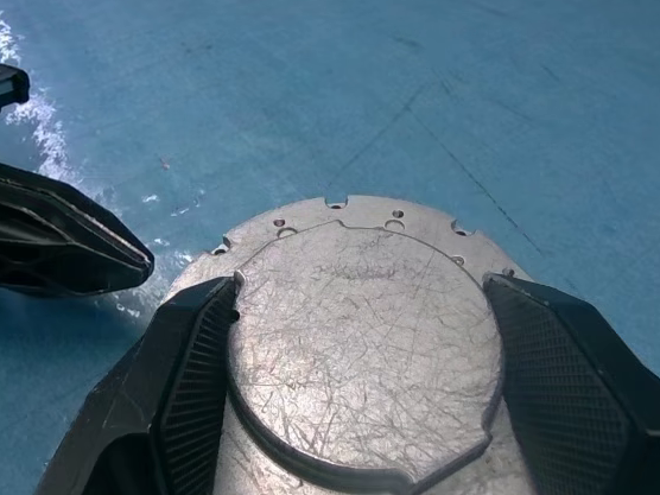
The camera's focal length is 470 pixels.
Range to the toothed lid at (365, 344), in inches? 3.7 in
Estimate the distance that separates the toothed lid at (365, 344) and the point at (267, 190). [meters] 0.106 m
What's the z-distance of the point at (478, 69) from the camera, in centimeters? 23.9 cm
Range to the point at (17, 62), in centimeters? 23.1 cm
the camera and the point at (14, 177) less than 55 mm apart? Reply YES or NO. NO
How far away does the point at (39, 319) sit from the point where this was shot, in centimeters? 14.6 cm
